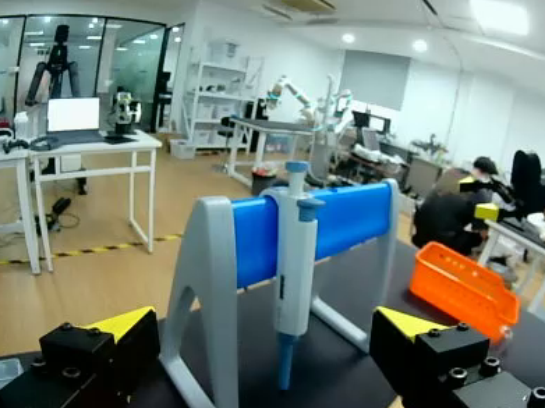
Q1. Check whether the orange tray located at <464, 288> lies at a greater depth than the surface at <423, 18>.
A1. No.

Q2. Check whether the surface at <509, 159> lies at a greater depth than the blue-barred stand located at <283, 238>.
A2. Yes.

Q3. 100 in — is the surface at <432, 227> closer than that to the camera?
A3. Yes.

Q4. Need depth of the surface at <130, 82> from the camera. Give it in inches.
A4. 191.4 in.

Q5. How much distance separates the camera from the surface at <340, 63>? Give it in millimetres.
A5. 6093 mm.

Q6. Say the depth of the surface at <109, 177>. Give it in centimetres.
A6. 298.7 cm.

